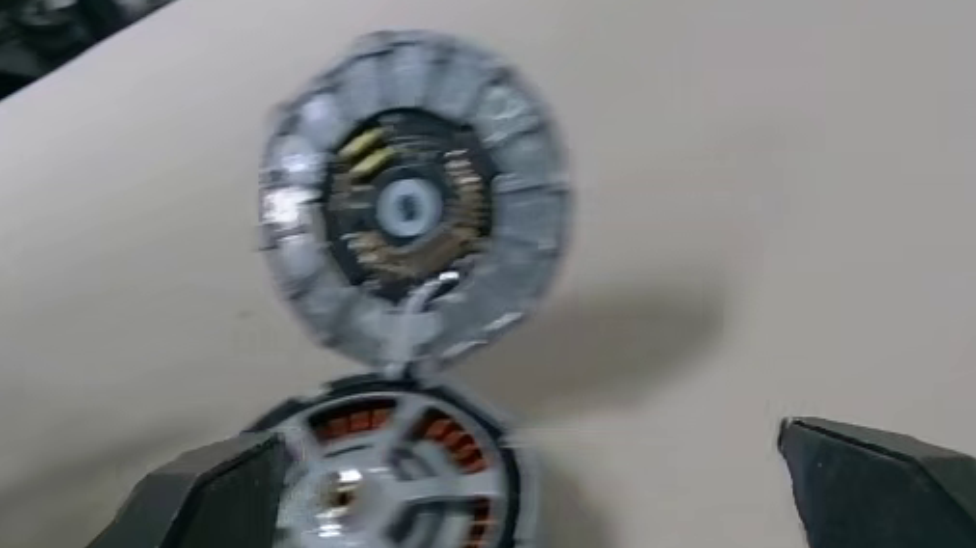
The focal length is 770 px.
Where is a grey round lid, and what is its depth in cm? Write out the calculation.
Pixel: (413, 213)
Edge pixels: (287, 299), (539, 101)
Size in the image = sqrt((539 - 287)^2 + (299 - 101)^2) = 320 px
Actual size ≈ 8.8 cm
Distance from the camera = focal length * actual size / size in the image = 770 * 8.8 / 320 = 21.2 cm
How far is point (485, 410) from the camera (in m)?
0.204
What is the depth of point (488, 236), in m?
0.209
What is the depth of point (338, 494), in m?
0.190
